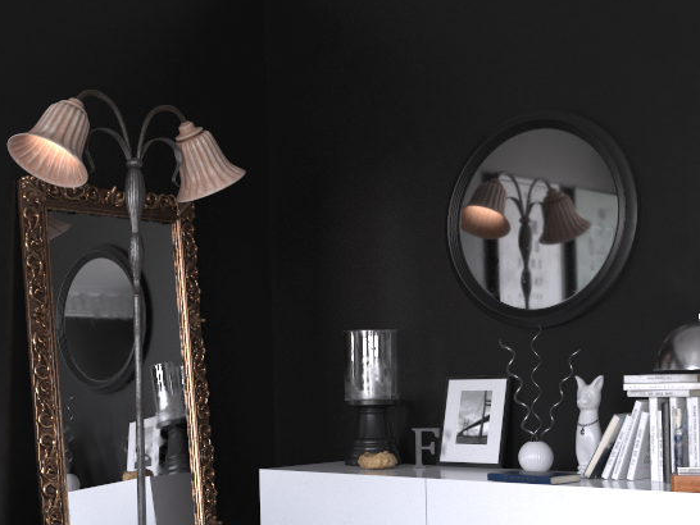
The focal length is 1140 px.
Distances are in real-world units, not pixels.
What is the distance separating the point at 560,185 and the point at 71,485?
243 cm

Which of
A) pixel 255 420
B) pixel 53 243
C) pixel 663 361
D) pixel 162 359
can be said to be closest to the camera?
pixel 663 361

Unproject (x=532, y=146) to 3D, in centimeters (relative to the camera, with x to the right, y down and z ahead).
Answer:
(77, -49, 500)

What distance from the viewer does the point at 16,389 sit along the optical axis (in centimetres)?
474

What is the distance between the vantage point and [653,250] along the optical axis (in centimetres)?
465

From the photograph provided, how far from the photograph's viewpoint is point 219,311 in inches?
224

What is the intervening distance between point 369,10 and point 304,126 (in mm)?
654

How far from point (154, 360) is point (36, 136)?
1.50 metres

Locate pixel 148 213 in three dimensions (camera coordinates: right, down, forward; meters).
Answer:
(-0.95, -0.23, 5.32)

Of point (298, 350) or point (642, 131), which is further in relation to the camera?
point (298, 350)

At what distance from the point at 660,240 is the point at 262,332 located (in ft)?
7.06

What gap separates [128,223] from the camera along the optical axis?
5.25 metres

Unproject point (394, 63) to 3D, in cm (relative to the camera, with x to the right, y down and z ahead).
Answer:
(20, -94, 556)

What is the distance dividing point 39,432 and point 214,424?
114 centimetres

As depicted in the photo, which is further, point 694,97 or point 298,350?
point 298,350

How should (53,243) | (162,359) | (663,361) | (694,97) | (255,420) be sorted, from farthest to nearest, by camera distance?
(255,420), (162,359), (53,243), (694,97), (663,361)

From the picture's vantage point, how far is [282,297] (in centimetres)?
594

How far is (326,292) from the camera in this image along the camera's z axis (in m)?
5.75

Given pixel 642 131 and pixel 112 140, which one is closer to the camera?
pixel 642 131

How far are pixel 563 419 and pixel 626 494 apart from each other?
93 cm

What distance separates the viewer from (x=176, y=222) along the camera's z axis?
17.9 feet

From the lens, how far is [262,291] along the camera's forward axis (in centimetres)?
594

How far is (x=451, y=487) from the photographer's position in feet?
14.4
